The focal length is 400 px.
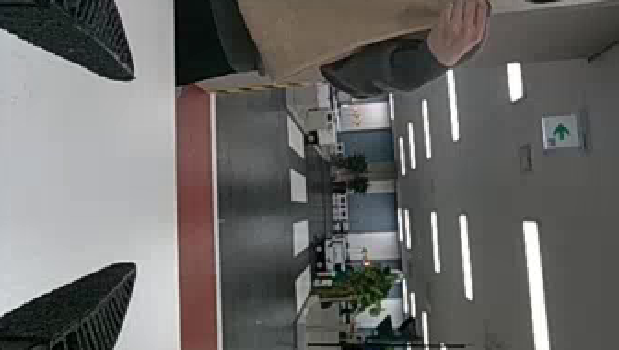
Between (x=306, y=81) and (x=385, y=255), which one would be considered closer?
(x=306, y=81)

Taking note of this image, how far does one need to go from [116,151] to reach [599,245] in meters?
3.254

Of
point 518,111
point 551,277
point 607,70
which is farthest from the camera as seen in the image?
point 518,111

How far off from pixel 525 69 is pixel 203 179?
306.9 cm

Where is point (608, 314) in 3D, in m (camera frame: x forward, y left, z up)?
(2.766, -1.995, -0.929)

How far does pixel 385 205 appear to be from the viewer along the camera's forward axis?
9534mm

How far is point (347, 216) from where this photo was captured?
9648 millimetres

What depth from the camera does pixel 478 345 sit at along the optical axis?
5822 mm

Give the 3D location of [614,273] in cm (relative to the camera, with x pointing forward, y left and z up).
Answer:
(268.0, -197.0, -63.8)

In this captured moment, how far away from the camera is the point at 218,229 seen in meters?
3.158

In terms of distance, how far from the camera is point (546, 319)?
3.675m

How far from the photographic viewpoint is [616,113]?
8.379 ft

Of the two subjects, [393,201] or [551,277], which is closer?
[551,277]

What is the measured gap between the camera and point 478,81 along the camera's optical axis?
203.94 inches

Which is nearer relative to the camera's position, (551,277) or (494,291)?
(551,277)

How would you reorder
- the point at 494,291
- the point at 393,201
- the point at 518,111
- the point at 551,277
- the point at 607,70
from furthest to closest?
the point at 393,201, the point at 494,291, the point at 518,111, the point at 551,277, the point at 607,70

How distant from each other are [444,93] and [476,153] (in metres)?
2.108

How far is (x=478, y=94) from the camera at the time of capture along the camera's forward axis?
17.138 feet

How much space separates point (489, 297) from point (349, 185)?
4.736 meters

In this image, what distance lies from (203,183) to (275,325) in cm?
279.5

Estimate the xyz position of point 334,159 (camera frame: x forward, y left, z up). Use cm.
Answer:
(975.4, -58.6, 38.1)

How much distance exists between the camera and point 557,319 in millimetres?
3469

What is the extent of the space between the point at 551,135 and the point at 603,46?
0.631 metres
